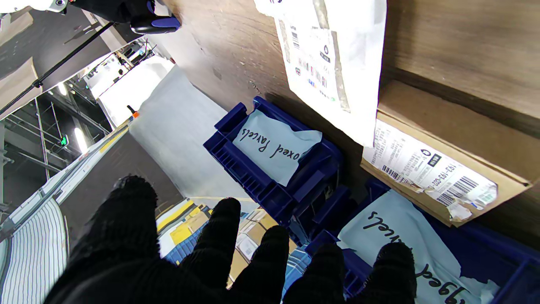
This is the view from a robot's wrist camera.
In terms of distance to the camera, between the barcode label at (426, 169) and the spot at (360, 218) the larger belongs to the spot at (360, 218).
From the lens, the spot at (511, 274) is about 19.3 centimetres away.
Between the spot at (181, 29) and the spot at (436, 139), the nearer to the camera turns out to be the spot at (436, 139).
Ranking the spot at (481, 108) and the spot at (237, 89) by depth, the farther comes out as the spot at (237, 89).
